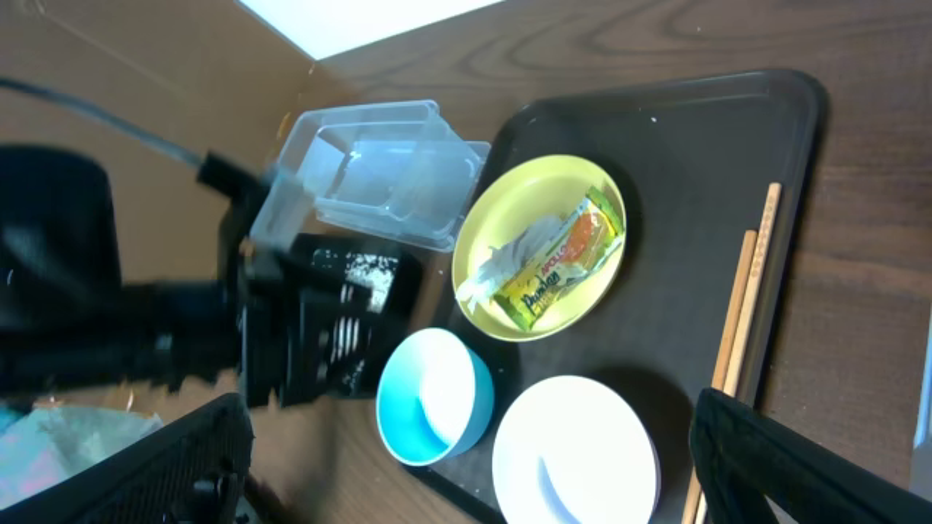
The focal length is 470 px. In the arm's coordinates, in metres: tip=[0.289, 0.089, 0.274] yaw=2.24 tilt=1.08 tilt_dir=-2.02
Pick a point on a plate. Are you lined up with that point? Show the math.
Plate: pixel (574, 456)
Spot straight below the gripper: (752, 487)
Offset right in the picture ~ -0.112 m
Offset up in the picture ~ 0.024 m
Picture right, in the arm's axes = (cos(yaw), sin(yaw)) = (cos(2.24), sin(2.24)) = (-0.620, 0.784)
Picture up, in the arm's axes = (-sin(yaw), cos(yaw)) = (-0.784, -0.620)
Move = offset right * picture right + offset up * picture up = -0.112 * (-0.620, 0.784) + 0.024 * (-0.784, -0.620) = (0.051, -0.103) m
Goal = tip + move = (0.289, 0.089) + (0.051, -0.103) = (0.340, -0.014) m
Distance to move = sqrt(0.051**2 + (-0.103)**2) = 0.115 m
Lined up (within 0.02 m)? 0.115 >= 0.02, so no
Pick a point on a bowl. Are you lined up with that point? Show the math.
Bowl: pixel (434, 398)
Spot straight below the gripper: (752, 487)
Offset right in the picture ~ -0.257 m
Offset up in the picture ~ 0.085 m
Picture right, in the arm's axes = (cos(yaw), sin(yaw)) = (cos(2.24), sin(2.24)) = (-0.620, 0.784)
Picture up, in the arm's axes = (-sin(yaw), cos(yaw)) = (-0.784, -0.620)
Move = offset right * picture right + offset up * picture up = -0.257 * (-0.620, 0.784) + 0.085 * (-0.784, -0.620) = (0.093, -0.254) m
Goal = tip + move = (0.289, 0.089) + (0.093, -0.254) = (0.382, -0.165) m
Distance to move = sqrt(0.093**2 + (-0.254)**2) = 0.270 m
Lined up (within 0.02 m)? 0.270 >= 0.02, so no
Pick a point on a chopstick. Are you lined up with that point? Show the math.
Chopstick: pixel (762, 248)
Spot straight below the gripper: (752, 487)
Offset right in the picture ~ 0.045 m
Offset up in the picture ~ 0.147 m
Picture right, in the arm's axes = (cos(yaw), sin(yaw)) = (cos(2.24), sin(2.24)) = (-0.620, 0.784)
Picture up, in the arm's axes = (-sin(yaw), cos(yaw)) = (-0.784, -0.620)
Move = offset right * picture right + offset up * picture up = 0.045 * (-0.620, 0.784) + 0.147 * (-0.784, -0.620) = (-0.143, -0.056) m
Goal = tip + move = (0.289, 0.089) + (-0.143, -0.056) = (0.146, 0.033) m
Distance to move = sqrt((-0.143)**2 + (-0.056)**2) = 0.154 m
Lined up (within 0.02 m)? 0.154 >= 0.02, so no
